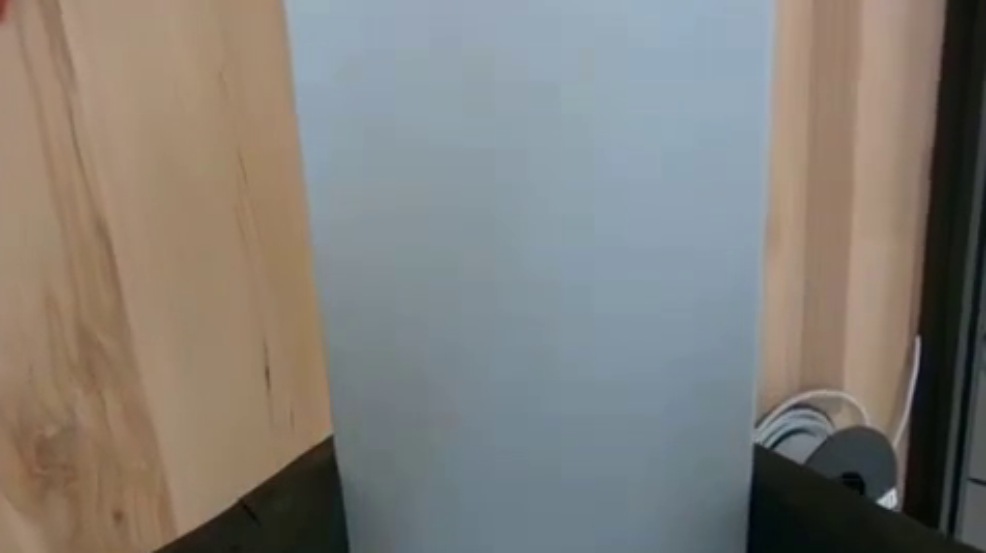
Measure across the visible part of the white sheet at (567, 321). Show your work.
Real size ≈ 4.6 cm
Opposite edges: (326, 321), (757, 321)
Size in the image = 757 - 326 = 431 px
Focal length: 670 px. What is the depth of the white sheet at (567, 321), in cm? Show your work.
Depth = focal length · real size / size in the image = 670 · 4.6 / 431 = 7.2 cm
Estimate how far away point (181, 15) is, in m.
0.195
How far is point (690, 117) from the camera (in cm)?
6.6
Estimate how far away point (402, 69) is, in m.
0.066
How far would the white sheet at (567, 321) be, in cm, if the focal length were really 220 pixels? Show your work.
Depth = focal length · real size / size in the image = 220 · 4.6 / 431 = 2.3 cm
